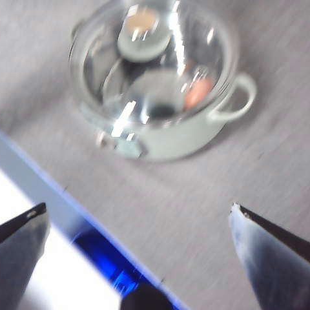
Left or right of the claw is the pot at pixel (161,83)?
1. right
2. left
1
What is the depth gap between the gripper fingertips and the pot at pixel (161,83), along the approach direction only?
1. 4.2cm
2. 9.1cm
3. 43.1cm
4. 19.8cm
3
